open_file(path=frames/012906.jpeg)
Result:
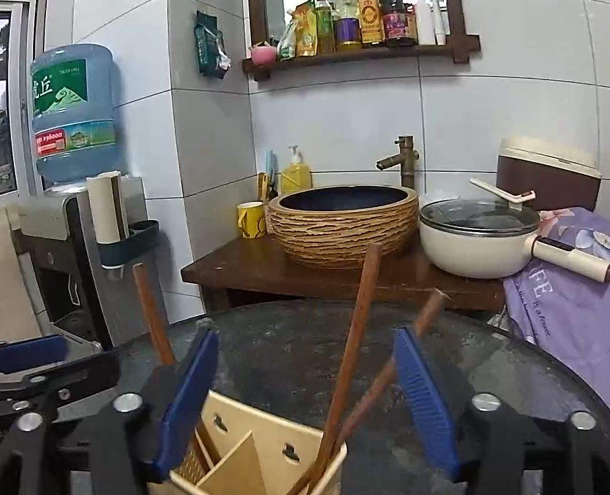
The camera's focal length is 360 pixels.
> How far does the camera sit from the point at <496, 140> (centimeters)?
~94.0 cm
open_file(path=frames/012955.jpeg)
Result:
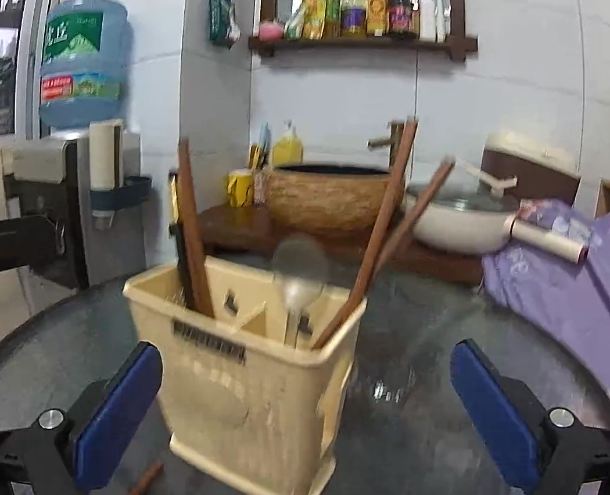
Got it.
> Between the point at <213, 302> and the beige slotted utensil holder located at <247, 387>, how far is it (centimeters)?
~10.2 cm
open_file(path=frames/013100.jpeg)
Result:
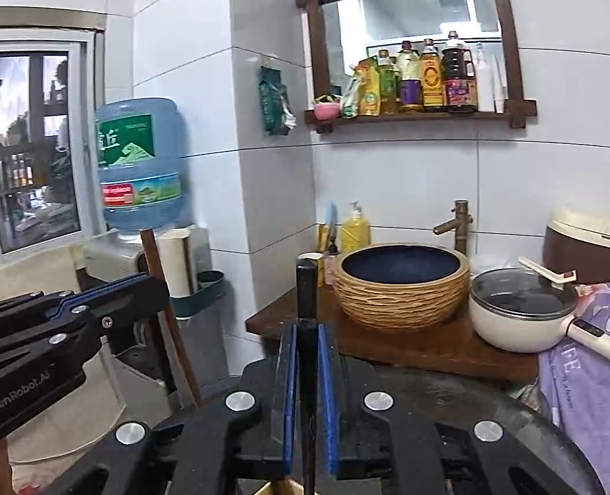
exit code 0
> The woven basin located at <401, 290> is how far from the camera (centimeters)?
~79.8 cm
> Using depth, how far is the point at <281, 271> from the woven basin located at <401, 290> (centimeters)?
~48.1 cm
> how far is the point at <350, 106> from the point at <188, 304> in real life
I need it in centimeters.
~77.7 cm
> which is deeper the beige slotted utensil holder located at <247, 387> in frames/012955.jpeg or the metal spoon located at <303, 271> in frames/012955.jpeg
the metal spoon
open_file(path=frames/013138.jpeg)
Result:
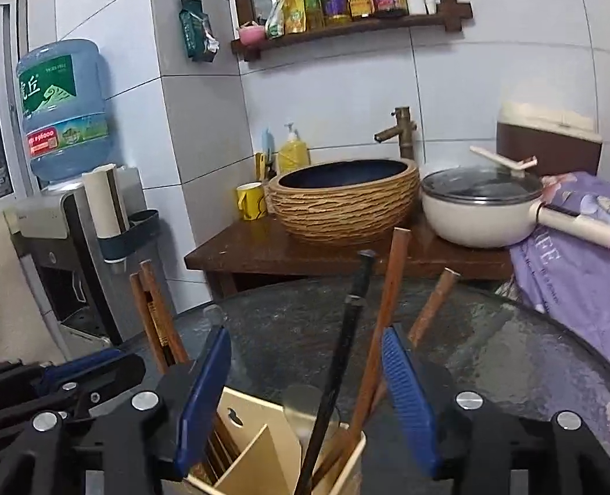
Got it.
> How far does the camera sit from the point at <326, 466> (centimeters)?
~17.5 cm
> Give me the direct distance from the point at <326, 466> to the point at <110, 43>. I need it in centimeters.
~112.7 cm
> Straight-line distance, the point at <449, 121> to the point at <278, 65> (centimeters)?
~58.5 cm
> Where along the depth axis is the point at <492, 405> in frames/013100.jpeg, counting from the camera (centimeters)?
~56.5 cm
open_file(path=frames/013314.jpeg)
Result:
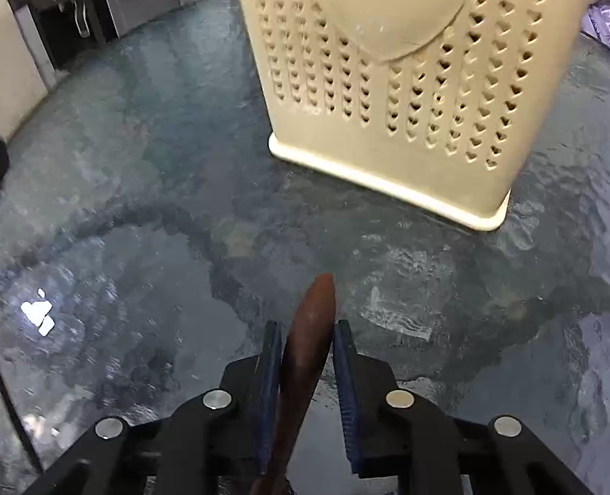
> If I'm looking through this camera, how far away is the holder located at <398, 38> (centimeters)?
~10.7 cm
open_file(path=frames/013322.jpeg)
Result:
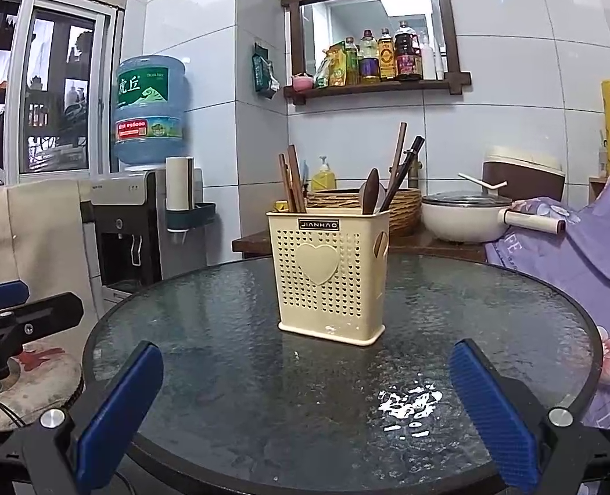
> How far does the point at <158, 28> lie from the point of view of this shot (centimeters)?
~123.5 cm
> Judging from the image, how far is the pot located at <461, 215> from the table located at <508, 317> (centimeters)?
~50.3 cm
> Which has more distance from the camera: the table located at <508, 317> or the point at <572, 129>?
the point at <572, 129>
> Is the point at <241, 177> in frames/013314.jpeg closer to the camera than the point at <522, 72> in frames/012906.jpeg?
yes
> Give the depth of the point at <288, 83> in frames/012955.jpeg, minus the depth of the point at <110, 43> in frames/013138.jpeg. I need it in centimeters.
36.1 cm
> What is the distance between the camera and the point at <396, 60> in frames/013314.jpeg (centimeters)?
~11.6 cm
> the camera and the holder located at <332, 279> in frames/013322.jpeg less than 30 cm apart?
no
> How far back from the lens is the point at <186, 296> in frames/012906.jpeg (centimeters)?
~104.4 cm
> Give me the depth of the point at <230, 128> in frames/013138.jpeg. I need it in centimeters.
~110.9 cm
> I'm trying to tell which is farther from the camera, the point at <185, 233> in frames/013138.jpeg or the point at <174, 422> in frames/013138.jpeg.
the point at <185, 233> in frames/013138.jpeg
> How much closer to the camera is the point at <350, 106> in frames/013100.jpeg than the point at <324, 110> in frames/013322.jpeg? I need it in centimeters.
37.4 cm
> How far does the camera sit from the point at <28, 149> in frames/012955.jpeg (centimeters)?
~75.7 cm
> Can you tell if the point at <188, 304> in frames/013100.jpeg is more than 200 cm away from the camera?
no
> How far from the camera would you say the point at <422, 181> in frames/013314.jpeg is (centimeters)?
~15.9 cm
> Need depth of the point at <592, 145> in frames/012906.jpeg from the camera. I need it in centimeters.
~81.2 cm
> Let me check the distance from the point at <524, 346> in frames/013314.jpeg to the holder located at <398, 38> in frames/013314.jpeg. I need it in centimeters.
~13.0 cm
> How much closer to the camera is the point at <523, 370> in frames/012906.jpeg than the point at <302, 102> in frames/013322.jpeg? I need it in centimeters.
106.3 cm
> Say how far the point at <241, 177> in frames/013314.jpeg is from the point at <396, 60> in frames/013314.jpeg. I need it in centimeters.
~10.8 cm
